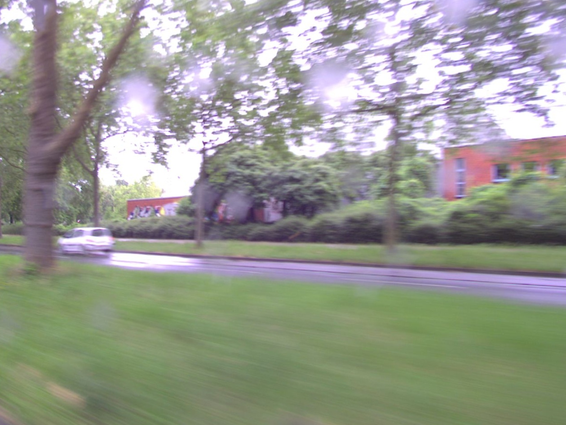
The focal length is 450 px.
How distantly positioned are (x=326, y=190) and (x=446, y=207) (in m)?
7.24

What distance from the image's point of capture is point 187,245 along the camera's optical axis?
76.1 feet

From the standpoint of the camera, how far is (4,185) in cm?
4743

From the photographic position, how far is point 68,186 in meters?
57.3

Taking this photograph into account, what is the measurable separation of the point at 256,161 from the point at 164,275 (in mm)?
25423

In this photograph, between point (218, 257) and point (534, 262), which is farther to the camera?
point (218, 257)

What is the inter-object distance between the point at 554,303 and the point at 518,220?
683 inches

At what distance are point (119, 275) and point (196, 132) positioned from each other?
1787 cm

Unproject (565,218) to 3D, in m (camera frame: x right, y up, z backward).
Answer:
(11.75, -0.27, -20.83)

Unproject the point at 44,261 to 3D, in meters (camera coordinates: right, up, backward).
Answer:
(-4.85, -0.96, -8.54)

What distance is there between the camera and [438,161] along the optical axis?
37.4 metres

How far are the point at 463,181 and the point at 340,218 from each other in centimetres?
1204

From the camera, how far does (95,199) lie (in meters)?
29.9

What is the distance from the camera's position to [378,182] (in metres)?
31.5

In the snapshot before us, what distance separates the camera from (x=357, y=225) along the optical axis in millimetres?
25406

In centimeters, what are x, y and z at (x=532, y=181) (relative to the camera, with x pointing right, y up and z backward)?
(1255, 148, -2500)

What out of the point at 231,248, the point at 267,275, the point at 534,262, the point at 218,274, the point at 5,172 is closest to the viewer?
the point at 218,274

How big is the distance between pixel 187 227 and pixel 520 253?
79.7 feet

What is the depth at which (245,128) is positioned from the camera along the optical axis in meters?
23.8

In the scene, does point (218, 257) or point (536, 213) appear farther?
point (536, 213)

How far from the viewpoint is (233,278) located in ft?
26.4

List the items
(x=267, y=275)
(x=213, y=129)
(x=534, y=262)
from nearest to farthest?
(x=267, y=275) → (x=534, y=262) → (x=213, y=129)

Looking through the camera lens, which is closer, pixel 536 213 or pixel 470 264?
pixel 470 264
